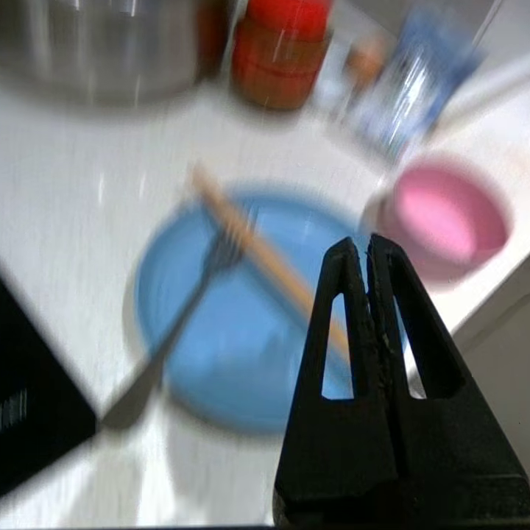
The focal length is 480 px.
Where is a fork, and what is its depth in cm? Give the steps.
Position in the image: (224, 255)
Edges: (114, 431), (234, 239)
Apparent size = √((234 − 114)² + (431 − 239)²) = 226 px
True size ≈ 16.2 cm
Depth = focal length × true size ÷ apparent size = 480 × 16.2 ÷ 226 = 34.4 cm
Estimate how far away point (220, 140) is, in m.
0.463
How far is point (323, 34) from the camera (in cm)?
43.4
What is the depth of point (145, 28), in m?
0.358
